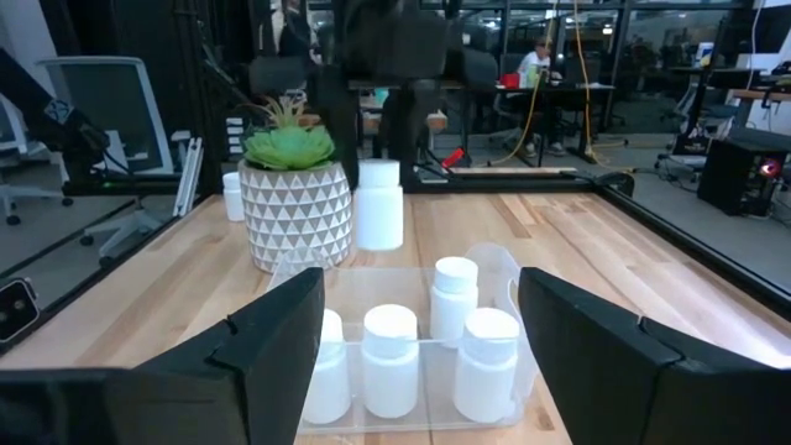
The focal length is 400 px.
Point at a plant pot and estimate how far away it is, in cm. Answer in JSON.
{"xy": [298, 202], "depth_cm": 43.8}
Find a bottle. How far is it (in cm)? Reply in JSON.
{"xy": [391, 347], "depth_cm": 24.9}
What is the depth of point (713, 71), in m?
3.363
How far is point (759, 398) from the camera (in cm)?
5.0
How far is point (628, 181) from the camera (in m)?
0.740
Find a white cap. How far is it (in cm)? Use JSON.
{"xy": [454, 270], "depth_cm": 33.2}
